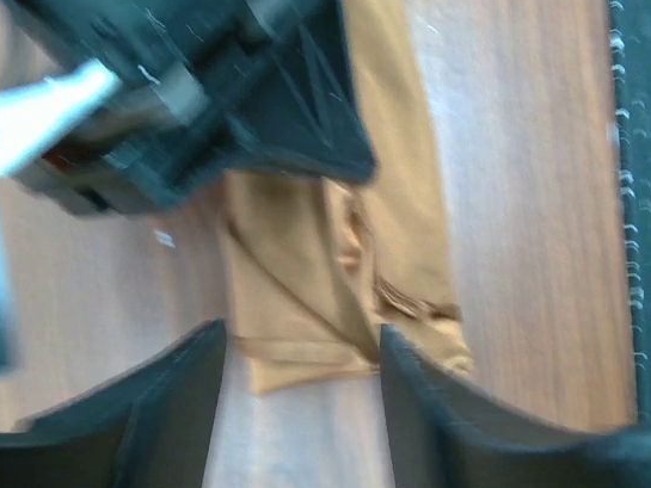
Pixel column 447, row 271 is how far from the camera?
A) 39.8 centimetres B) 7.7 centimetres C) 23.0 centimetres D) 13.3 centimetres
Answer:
C
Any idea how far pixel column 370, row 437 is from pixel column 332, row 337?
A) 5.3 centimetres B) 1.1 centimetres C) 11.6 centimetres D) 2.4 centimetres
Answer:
A
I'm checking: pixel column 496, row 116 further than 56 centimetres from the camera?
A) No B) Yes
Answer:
A
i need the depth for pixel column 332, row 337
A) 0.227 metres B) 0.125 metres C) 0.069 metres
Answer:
A
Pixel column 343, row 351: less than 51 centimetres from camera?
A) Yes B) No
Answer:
A
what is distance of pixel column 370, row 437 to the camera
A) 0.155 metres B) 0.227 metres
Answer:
B
